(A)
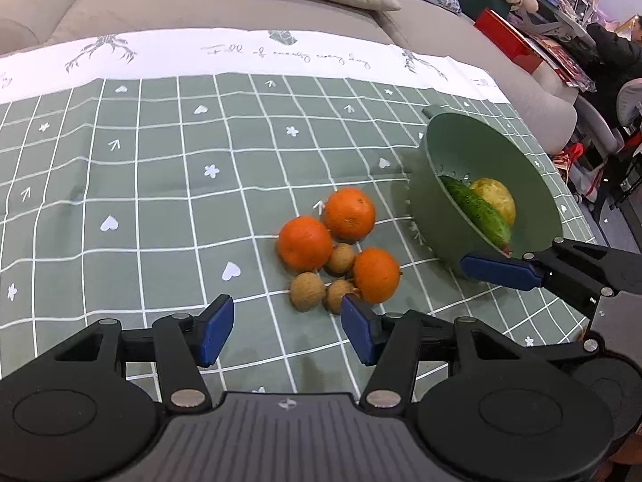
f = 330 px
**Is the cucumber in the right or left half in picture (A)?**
right

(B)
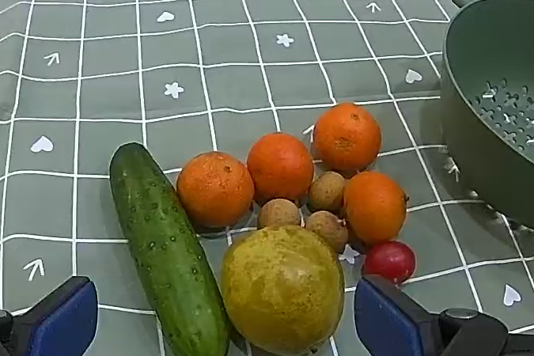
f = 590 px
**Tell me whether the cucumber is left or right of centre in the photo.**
left

